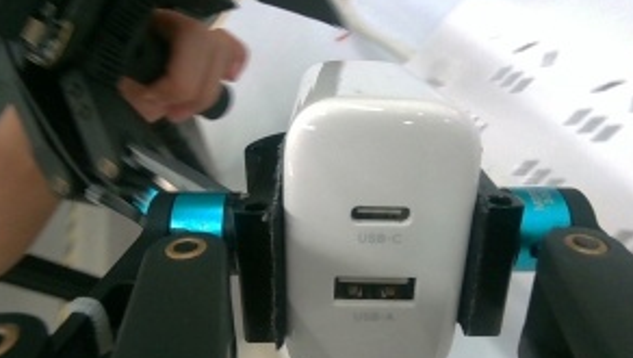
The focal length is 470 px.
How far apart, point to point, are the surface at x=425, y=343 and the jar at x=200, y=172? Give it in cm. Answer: not visible
